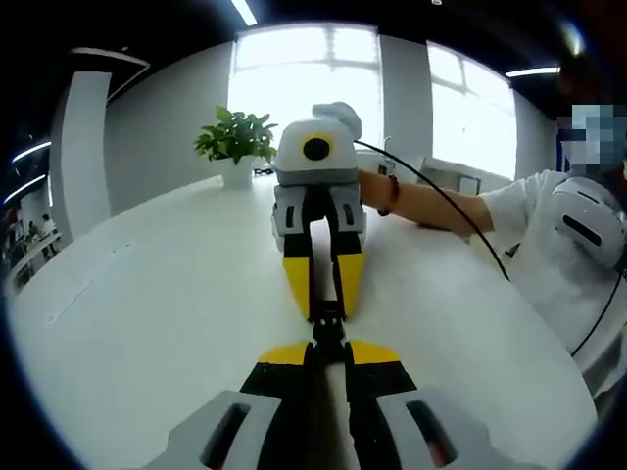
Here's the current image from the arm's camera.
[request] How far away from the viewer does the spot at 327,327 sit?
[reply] 13cm
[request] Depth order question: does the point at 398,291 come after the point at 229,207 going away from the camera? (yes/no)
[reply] no
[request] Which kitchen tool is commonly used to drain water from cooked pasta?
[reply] A colander
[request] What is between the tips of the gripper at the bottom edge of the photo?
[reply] A small black object
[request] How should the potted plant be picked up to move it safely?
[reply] Hold it firmly by the pot and keep it upright, without pulling on the leaves.
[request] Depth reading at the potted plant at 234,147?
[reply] 69cm
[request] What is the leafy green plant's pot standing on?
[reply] The white table
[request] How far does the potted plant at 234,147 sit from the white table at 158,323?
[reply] 75cm
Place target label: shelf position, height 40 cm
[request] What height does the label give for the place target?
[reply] 40 cm
